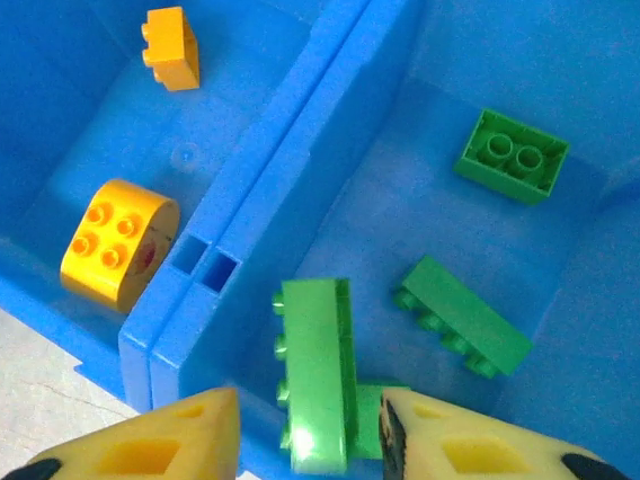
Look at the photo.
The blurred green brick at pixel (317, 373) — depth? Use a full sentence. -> The depth of the blurred green brick at pixel (317, 373) is 4.2 inches.
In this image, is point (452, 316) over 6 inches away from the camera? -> yes
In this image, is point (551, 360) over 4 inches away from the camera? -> yes
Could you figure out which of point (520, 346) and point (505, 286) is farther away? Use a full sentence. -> Of the pair point (520, 346) and point (505, 286), the one farther out is point (505, 286).
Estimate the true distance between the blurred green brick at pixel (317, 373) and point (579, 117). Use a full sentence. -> A straight line from the blurred green brick at pixel (317, 373) to point (579, 117) would be 7.7 inches long.
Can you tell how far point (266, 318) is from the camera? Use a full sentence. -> Measured from the camera, point (266, 318) is 9.0 inches away.
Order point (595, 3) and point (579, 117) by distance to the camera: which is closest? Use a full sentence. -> Between point (595, 3) and point (579, 117), the one more in the foreground is point (595, 3).
